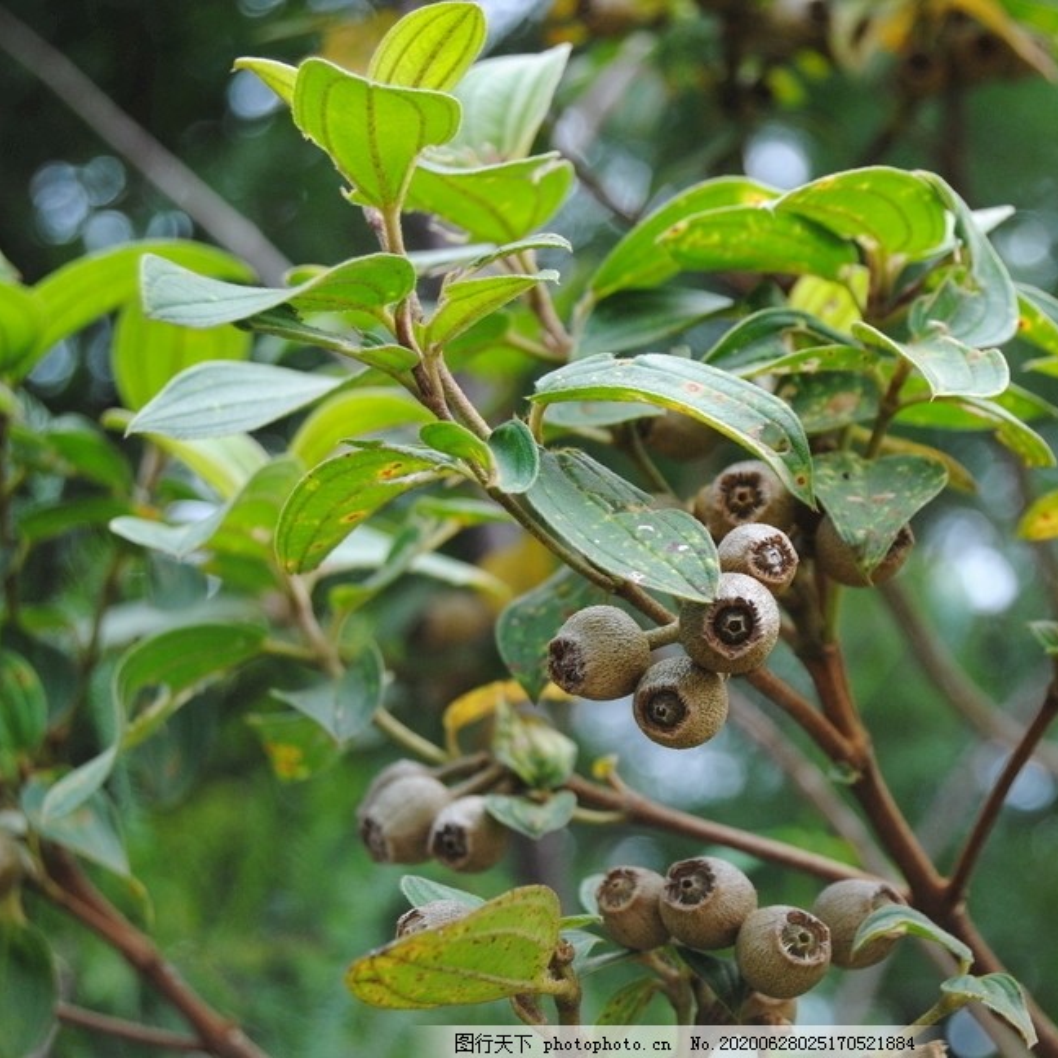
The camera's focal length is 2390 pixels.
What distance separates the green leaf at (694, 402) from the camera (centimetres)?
27.4 cm
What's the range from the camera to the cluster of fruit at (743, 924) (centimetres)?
29.8 cm
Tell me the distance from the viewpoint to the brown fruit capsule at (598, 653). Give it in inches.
10.9 in
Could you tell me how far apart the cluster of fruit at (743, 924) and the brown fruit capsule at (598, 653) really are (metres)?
0.045 m
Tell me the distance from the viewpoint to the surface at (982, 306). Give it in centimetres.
31.4 cm
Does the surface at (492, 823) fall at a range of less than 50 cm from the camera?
yes
